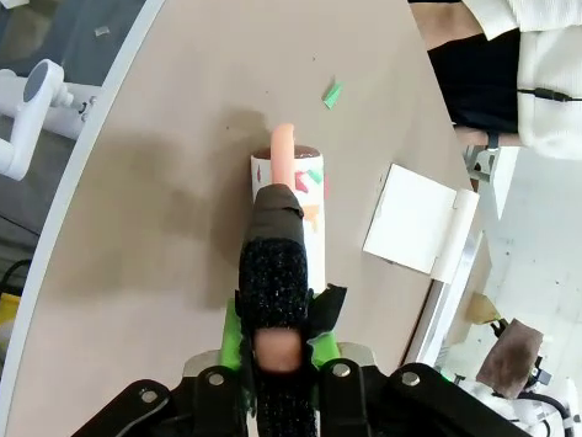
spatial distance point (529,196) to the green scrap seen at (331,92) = 4.03 m
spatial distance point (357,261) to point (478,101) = 0.45 m
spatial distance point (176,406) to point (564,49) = 0.71 m
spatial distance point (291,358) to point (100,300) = 0.13 m
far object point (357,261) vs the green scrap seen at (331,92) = point (357,261)
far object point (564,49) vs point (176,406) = point (564,49)
